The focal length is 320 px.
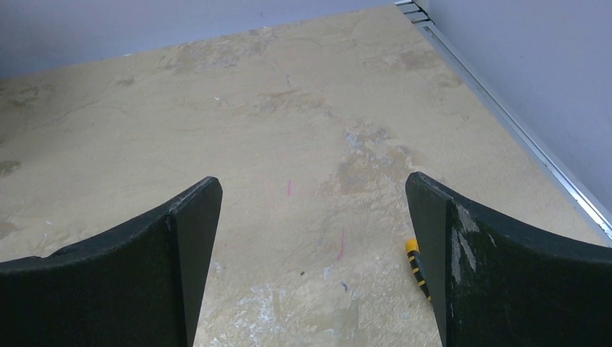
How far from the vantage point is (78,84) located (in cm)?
45.3

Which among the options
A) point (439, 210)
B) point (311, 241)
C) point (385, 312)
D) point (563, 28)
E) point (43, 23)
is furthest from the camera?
point (43, 23)

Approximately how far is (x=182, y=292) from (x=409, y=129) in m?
0.316

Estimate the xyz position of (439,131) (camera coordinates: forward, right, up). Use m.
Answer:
(0.360, 0.154, 0.048)

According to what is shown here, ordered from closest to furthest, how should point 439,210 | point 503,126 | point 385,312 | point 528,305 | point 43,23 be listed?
point 528,305, point 439,210, point 385,312, point 503,126, point 43,23

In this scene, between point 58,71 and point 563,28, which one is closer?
point 563,28

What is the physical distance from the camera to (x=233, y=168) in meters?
0.334

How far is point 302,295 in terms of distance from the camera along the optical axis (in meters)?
0.244

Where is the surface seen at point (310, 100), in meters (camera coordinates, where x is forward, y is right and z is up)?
(0.406, 0.006, 0.093)

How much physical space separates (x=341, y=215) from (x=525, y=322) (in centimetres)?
22.5

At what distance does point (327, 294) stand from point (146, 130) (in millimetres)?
289

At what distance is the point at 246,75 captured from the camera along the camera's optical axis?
45.1cm

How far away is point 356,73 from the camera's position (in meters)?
0.444

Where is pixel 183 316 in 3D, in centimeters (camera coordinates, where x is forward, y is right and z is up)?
(11.0, -4.3, -5.0)

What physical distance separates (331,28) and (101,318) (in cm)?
54.7

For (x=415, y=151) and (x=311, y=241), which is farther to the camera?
(x=415, y=151)

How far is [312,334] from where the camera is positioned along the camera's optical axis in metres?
0.225

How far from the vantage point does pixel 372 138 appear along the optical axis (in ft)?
1.170

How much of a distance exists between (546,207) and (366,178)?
0.554 ft

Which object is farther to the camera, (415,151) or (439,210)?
(415,151)

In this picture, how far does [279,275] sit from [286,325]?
0.127ft

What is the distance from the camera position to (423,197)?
0.431 feet

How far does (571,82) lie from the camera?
30.4 centimetres
